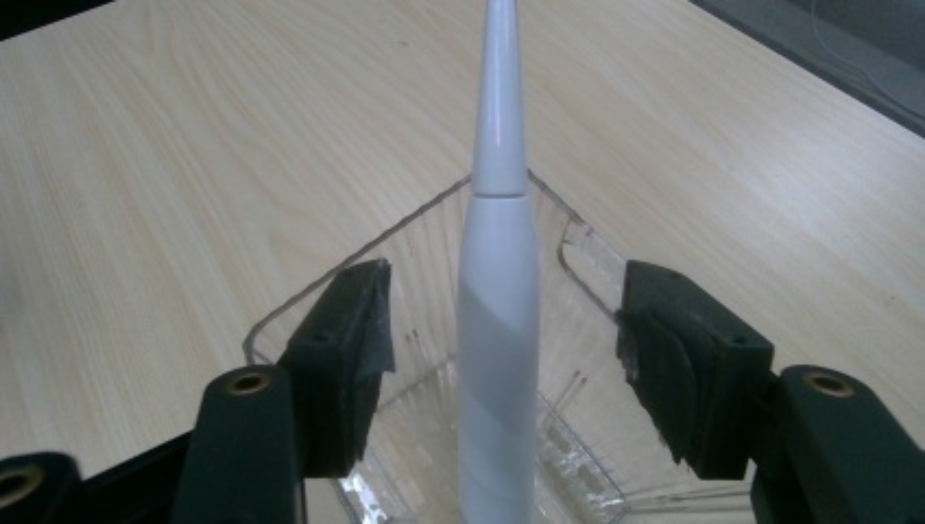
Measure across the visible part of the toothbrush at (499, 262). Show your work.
True size ~ 2.0 cm
Edges: (461, 261), (537, 263)
Apparent size = sqrt((537 - 461)**2 + (263 - 261)**2) = 76 px
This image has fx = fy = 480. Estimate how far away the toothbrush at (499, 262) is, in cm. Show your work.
Distance from the camera = focal length * true size / apparent size = 480 * 2.0 / 76 = 12.6 cm
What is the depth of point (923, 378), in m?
0.219
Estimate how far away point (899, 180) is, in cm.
27.6
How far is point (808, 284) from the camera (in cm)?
24.3
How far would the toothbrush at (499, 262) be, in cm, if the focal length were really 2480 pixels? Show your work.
Distance from the camera = focal length * true size / apparent size = 2480 * 2.0 / 76 = 65.3 cm
